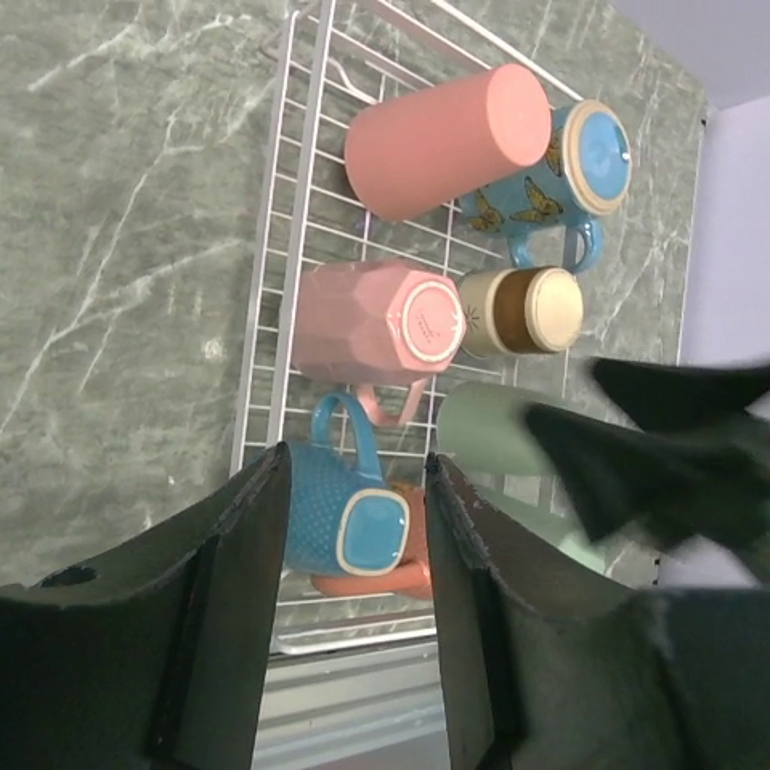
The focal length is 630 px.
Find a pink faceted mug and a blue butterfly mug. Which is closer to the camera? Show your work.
Pink faceted mug: at (382, 321), depth ~ 35.6 cm
Blue butterfly mug: at (579, 183), depth ~ 44.6 cm
Compare the depths: 35.6 < 44.6
Closer to the camera: pink faceted mug
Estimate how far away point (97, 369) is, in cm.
40.4
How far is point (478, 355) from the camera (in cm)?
53.5
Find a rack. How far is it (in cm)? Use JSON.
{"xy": [372, 63], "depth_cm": 47.8}
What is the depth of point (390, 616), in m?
0.565
